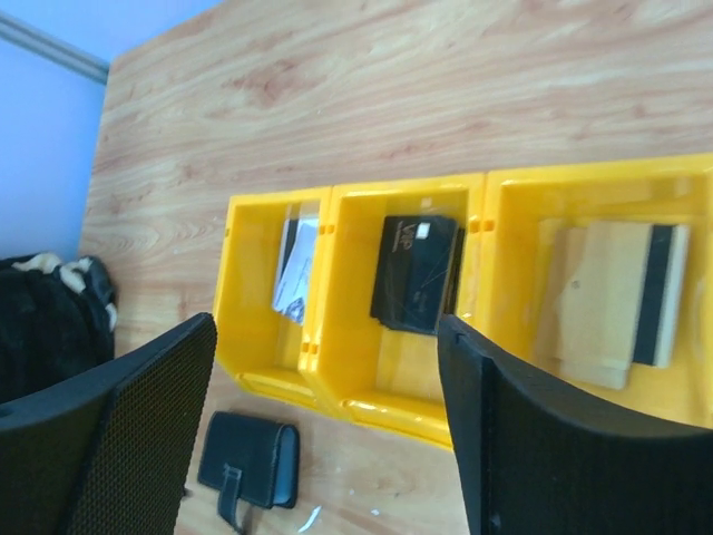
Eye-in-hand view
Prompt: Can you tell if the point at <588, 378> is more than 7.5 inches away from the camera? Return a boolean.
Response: True

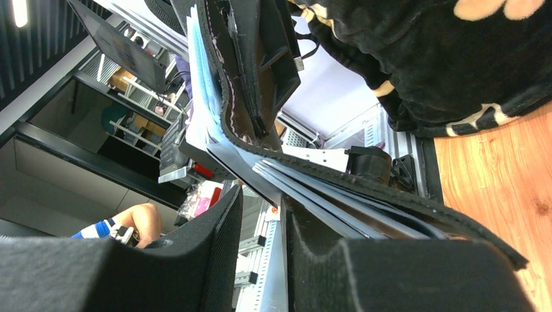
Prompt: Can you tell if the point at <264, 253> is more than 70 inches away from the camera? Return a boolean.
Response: False

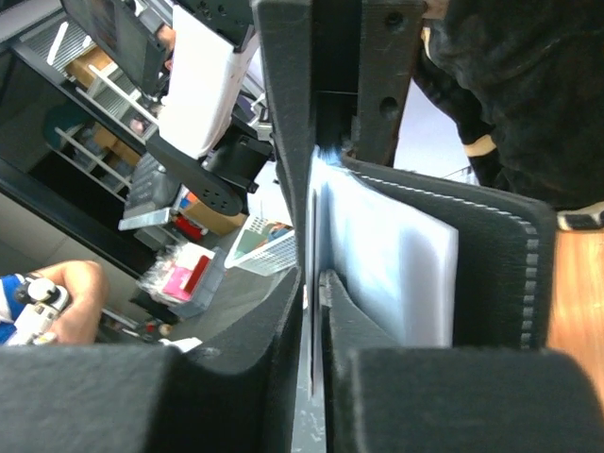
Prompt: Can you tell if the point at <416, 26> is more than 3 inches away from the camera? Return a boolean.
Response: True

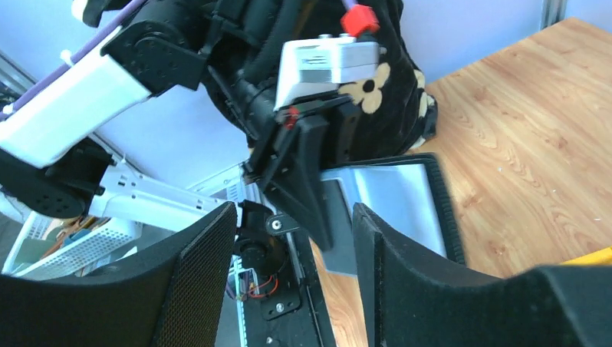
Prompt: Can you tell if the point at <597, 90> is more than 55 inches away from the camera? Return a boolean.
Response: False

